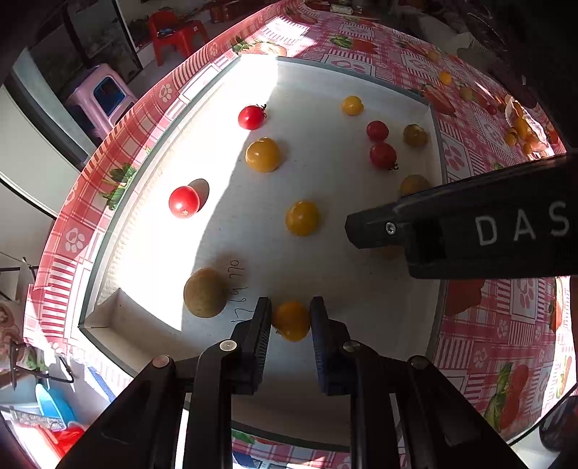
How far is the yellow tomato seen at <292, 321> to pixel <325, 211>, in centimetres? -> 7.6 cm
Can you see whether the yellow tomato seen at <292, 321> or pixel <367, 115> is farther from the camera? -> pixel <367, 115>
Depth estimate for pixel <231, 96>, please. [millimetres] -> 183 mm
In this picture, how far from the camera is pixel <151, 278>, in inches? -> 5.1 in
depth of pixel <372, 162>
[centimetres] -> 16.3 cm
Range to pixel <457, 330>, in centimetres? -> 12.7 cm
